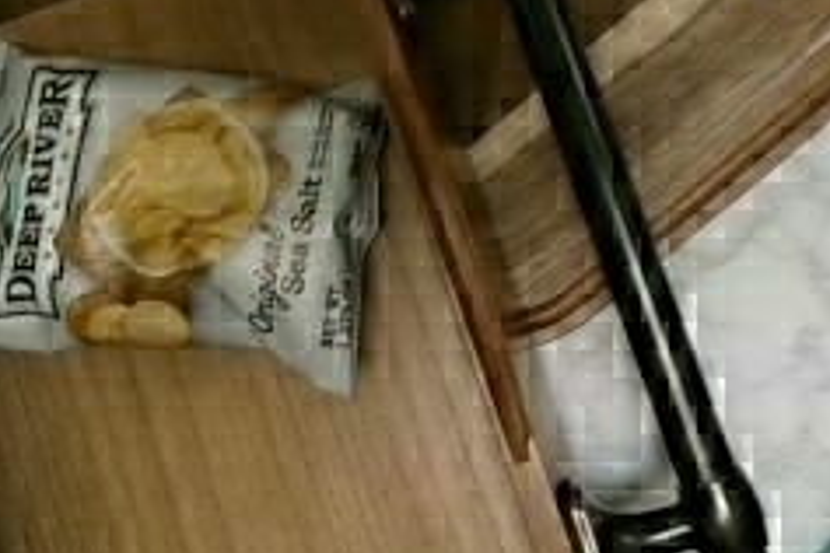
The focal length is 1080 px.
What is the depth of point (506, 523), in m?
0.433
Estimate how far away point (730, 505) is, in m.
0.374
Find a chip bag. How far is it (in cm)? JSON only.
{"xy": [162, 215], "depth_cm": 41.0}
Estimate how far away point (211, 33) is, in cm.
46.1
